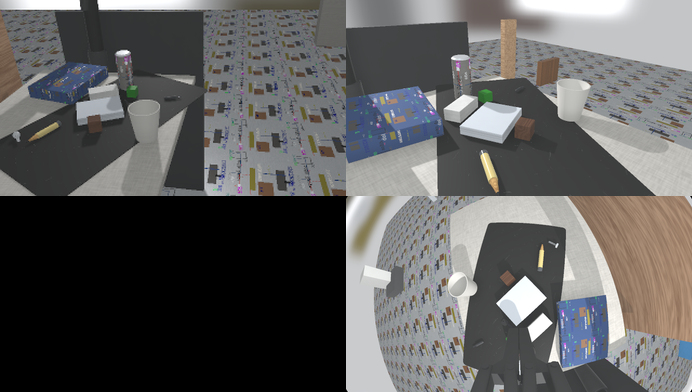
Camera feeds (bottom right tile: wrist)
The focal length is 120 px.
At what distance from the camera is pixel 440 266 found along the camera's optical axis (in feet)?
4.683

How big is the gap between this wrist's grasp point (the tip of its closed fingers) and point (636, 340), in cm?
179.3

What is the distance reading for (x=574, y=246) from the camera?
16.82 inches

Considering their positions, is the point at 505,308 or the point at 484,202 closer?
the point at 505,308

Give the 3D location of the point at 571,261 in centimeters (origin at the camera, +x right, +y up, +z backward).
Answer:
(19.9, 12.1, -42.3)

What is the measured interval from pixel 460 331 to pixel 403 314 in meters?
1.392

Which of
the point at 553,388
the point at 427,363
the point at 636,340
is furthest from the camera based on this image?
the point at 427,363

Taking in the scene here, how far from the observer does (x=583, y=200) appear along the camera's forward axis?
0.501 m

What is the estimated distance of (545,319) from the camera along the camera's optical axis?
38.3 centimetres

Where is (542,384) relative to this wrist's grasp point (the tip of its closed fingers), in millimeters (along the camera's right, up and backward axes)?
(145, -506, -478)

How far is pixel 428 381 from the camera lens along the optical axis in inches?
51.37

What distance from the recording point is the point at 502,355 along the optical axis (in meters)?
0.422

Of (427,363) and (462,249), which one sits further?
(427,363)

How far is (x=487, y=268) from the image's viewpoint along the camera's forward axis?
1.522ft

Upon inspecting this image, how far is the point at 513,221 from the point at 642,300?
2.201 feet

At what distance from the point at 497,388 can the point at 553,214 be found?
67.24 inches

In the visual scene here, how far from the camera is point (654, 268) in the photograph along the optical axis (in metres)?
0.241

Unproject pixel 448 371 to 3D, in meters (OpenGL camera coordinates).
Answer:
(-0.968, -1.081, -1.265)

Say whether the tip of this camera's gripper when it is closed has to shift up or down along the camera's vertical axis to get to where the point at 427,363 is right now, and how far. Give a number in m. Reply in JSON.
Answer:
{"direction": "down", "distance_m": 1.042}

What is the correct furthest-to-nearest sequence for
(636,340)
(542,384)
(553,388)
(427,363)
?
(427,363)
(636,340)
(542,384)
(553,388)

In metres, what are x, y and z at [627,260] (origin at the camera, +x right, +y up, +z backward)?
(0.486, 0.151, -0.385)

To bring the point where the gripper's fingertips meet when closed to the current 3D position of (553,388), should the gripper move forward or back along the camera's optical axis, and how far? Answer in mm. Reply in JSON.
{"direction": "back", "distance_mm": 69}

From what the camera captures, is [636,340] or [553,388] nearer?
[553,388]

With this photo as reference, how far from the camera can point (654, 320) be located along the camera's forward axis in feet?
0.885

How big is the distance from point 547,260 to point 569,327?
0.248 metres

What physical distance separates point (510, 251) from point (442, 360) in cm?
170.2

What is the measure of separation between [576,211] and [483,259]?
479mm
